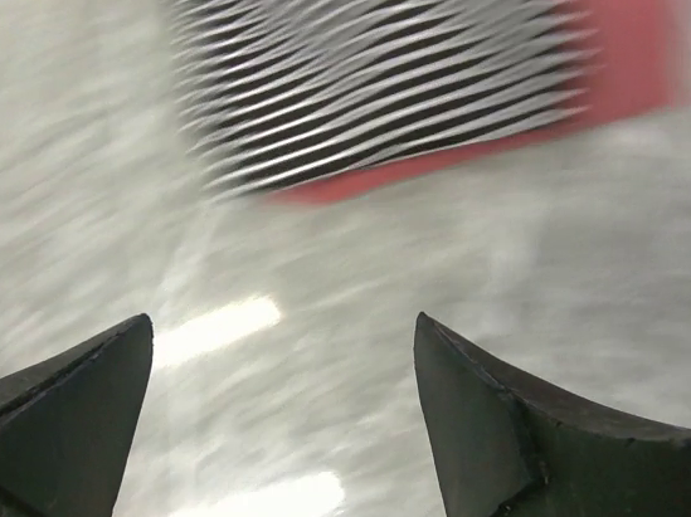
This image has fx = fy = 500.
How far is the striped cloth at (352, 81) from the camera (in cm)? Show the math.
True span ≈ 26.9 cm
Endpoints: (180, 81), (577, 81)
Span in pixels = 577 − 180 = 397 px
Distance = focal length × true span / span in pixels = 500 × 26.9 / 397 = 33.9 cm
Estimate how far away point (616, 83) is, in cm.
30.2
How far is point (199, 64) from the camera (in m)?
0.36
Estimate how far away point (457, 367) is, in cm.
10.7
